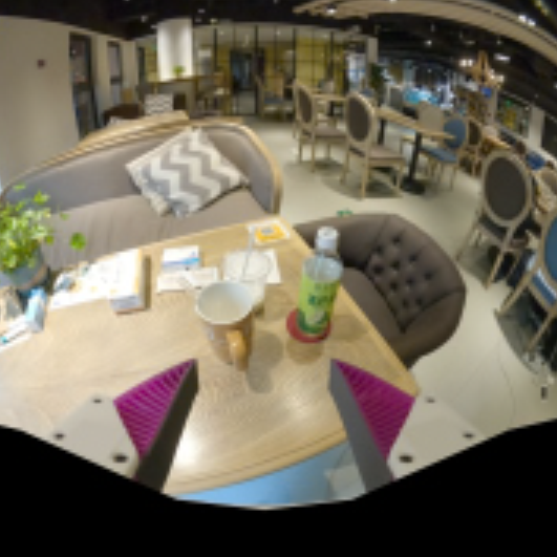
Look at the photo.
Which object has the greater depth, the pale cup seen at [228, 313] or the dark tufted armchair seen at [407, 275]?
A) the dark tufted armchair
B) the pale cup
A

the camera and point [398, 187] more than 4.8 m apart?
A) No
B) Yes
A

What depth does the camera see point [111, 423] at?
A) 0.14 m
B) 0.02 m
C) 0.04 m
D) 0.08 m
D

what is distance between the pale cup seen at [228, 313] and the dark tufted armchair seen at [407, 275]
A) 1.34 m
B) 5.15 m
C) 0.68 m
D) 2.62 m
C

